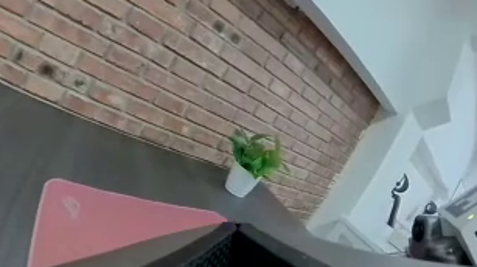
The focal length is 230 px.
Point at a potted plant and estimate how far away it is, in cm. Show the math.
Location: (257, 154)
Endpoints: (232, 163), (284, 166)
Span in the image = sqrt((284 - 232)^2 + (166 - 163)^2) = 52 px
Real span: about 17.0 cm
Distance from the camera = focal length * real span / span in the image = 230 * 17.0 / 52 = 75.2 cm
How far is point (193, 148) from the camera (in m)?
0.831
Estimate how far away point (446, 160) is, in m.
2.169
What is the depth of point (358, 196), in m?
1.226
